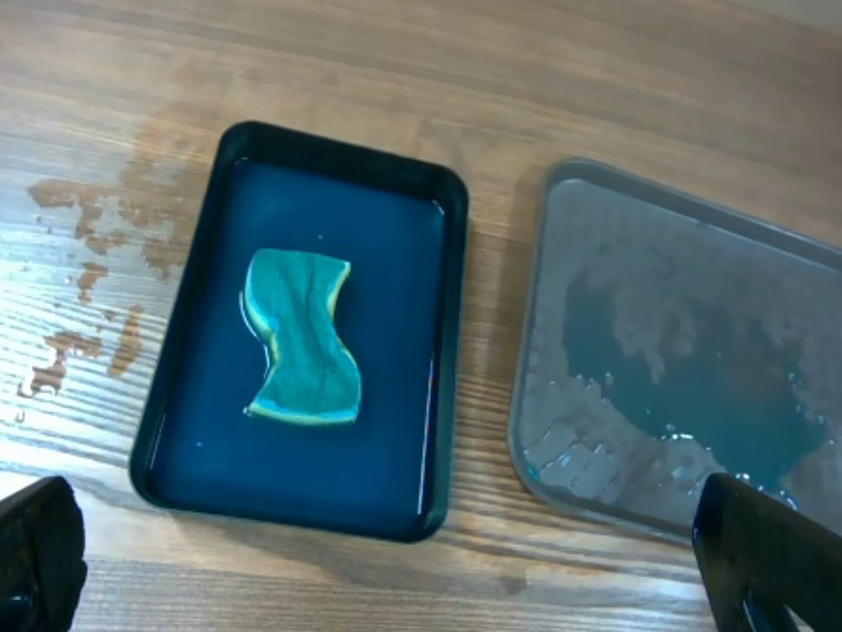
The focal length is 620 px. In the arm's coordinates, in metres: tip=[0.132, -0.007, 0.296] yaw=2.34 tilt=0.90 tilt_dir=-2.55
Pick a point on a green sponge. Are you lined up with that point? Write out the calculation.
Green sponge: at (310, 393)
Spot straight below the gripper: (274, 552)
Offset right in the image ≈ 0.012 m
Offset up in the image ≈ 0.090 m
Image right, in the arm's axes = (cos(yaw), sin(yaw)) = (cos(2.34), sin(2.34)) = (-0.696, 0.718)
Image up, in the arm's axes = (-sin(yaw), cos(yaw)) = (-0.718, -0.696)
Move = offset right × image right + offset up × image up = 0.012 × (-0.696, 0.718) + 0.090 × (-0.718, -0.696) = (-0.073, -0.054) m
Target = tip + move = (0.132, -0.007) + (-0.073, -0.054) = (0.059, -0.061) m
Length of the move = √((-0.073)² + (-0.054)²) = 0.091 m
Lined up (within 0.02 m)? 0.091 ≥ 0.02, so no
